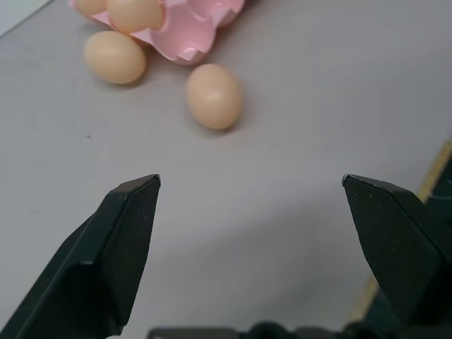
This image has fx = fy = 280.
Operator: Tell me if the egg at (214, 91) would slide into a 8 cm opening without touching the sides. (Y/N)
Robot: Y
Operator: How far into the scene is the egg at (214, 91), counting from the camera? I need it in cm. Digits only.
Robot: 18.2
